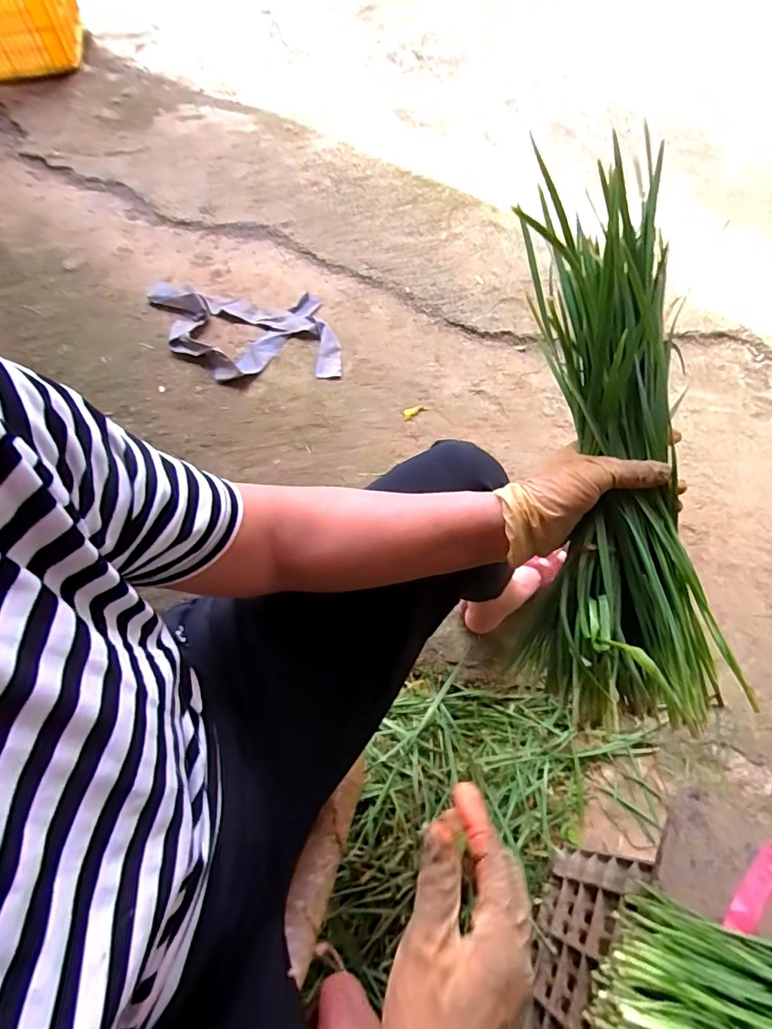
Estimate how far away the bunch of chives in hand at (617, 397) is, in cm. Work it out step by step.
Edges: (531, 136), (629, 716)
Physical span ≈ 42.3 cm
Span in pixels = √((629 - 531)² + (716 - 136)²) = 588 px
Focal length ≈ 500 px
Distance from the camera = focal length × physical span / span in pixels = 500 × 42.3 / 588 = 36.0 cm
